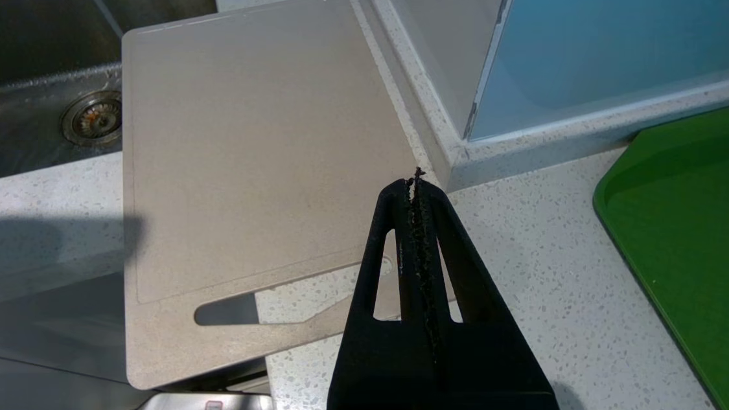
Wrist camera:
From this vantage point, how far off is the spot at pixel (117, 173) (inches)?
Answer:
Roughly 14.4 inches from the viewpoint.
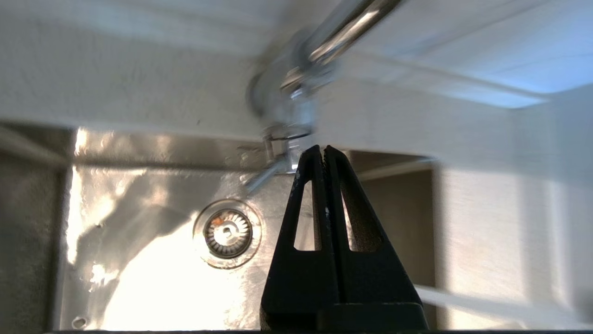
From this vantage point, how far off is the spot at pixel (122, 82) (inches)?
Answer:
Roughly 12.4 inches from the viewpoint.
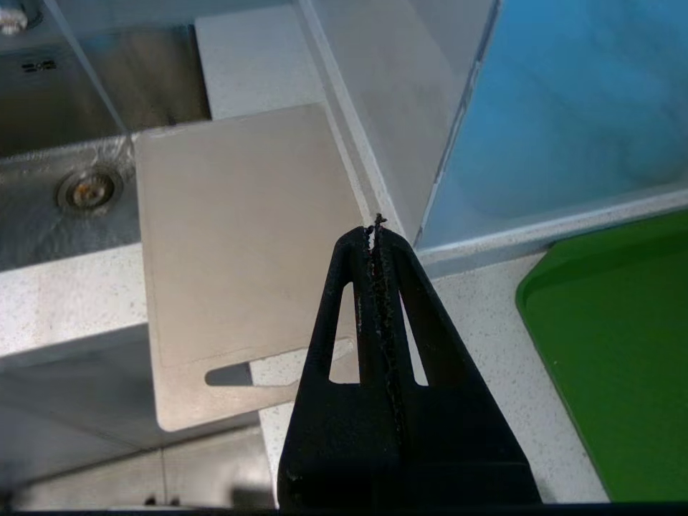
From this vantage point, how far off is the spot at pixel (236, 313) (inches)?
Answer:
Roughly 18.6 inches from the viewpoint.
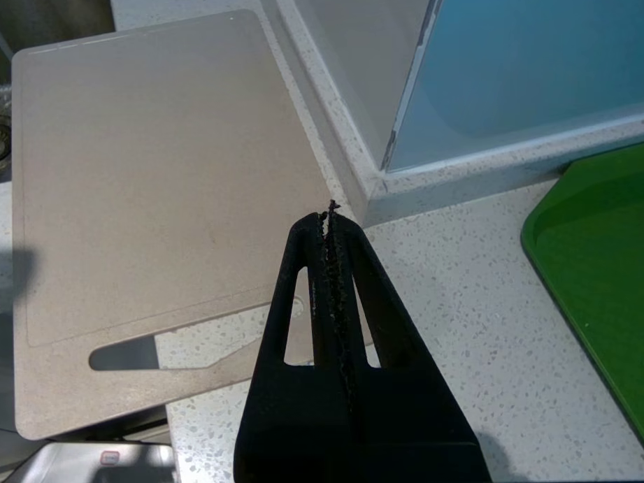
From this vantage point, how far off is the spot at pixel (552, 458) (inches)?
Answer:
Roughly 11.4 inches from the viewpoint.
